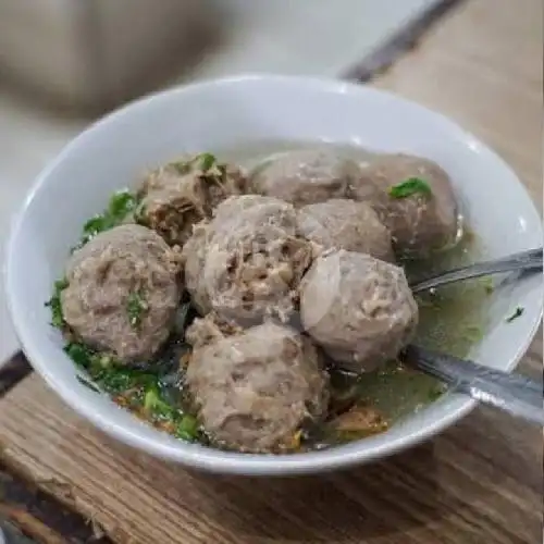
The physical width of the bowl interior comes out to 7 in.
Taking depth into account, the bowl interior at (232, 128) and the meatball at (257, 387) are 6 in apart.
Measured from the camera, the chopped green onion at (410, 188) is 21 in away.
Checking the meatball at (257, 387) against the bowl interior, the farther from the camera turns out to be the bowl interior.
